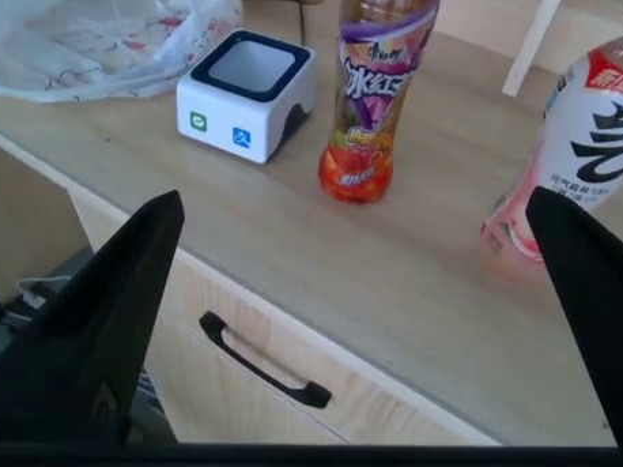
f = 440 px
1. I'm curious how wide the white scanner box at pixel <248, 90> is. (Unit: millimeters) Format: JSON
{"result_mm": 117}
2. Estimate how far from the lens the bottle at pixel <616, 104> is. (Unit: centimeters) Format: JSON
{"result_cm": 21.7}
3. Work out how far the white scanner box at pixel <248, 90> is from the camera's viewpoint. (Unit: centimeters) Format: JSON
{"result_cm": 38.5}
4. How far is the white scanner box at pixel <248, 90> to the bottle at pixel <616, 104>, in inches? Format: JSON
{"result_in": 10.8}
